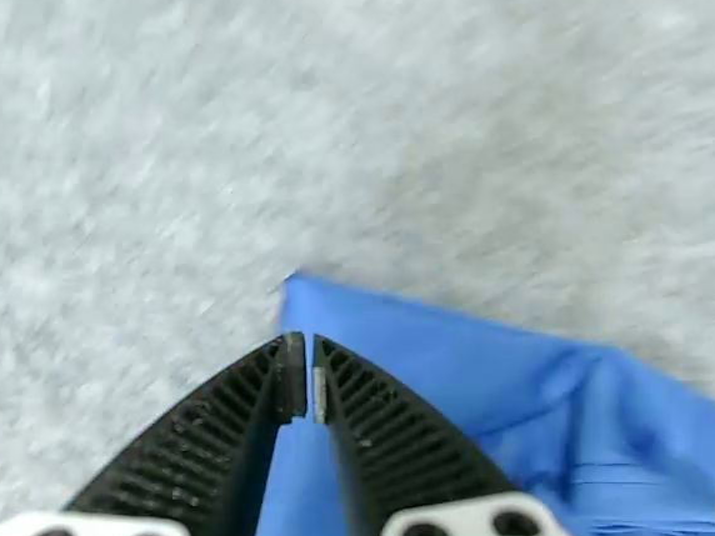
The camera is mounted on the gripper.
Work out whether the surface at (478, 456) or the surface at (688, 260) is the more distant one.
surface at (688, 260)

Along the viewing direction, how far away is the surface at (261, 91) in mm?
197

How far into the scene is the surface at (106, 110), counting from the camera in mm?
187

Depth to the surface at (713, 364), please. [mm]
245

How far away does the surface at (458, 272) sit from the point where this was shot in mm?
218

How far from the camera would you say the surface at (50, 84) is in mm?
182

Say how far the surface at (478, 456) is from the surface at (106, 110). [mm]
163

